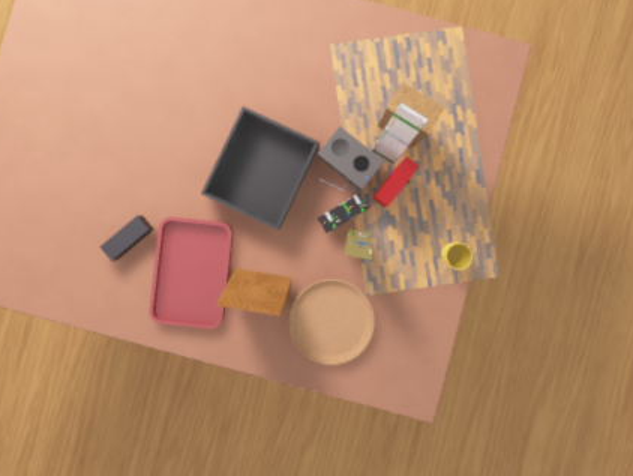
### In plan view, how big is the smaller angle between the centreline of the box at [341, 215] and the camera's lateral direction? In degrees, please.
31

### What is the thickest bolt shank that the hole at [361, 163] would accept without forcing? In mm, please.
33

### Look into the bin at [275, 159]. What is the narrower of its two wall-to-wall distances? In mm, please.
157

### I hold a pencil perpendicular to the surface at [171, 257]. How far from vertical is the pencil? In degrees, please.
0

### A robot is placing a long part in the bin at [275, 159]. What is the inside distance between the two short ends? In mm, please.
183

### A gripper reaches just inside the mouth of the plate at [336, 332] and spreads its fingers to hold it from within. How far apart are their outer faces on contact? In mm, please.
170

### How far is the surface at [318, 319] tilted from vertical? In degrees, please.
90

